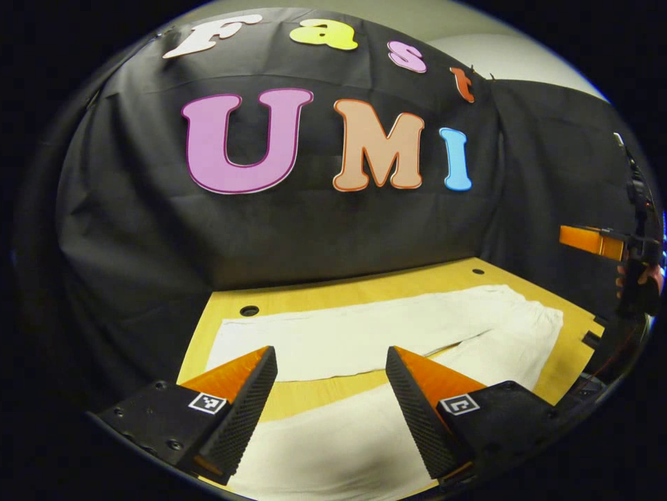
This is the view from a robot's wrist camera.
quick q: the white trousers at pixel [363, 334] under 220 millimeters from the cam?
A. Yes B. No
B

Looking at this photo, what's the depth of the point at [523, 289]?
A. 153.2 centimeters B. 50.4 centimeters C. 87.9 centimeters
B

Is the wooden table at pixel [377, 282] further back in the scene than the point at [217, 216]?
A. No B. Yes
B

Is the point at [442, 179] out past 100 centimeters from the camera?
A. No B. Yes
A

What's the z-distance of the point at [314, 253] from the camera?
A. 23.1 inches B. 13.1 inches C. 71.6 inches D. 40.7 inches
A

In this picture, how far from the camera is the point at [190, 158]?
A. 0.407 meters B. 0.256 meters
A

